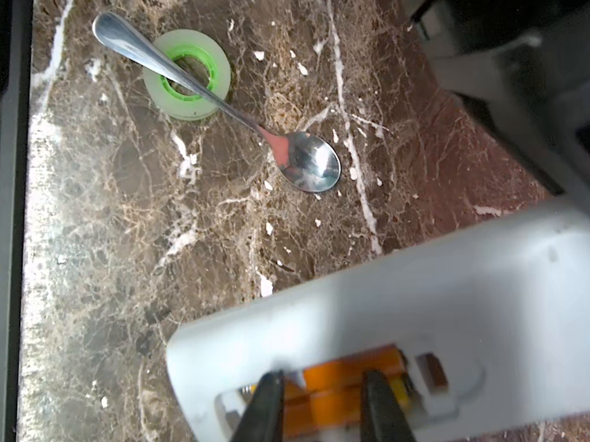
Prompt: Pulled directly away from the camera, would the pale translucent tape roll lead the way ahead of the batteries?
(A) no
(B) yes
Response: (B)

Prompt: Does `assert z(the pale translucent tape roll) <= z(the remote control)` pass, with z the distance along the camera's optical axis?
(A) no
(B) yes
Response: (A)

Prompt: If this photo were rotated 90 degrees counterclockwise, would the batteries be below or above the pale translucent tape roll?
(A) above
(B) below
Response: (A)

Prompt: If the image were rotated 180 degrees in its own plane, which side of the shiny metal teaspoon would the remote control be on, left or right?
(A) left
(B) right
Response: (A)

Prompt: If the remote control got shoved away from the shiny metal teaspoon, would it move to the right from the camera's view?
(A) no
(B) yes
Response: (B)

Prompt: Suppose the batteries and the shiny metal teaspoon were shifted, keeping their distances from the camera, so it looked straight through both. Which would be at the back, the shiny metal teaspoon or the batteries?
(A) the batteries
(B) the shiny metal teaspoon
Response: (B)

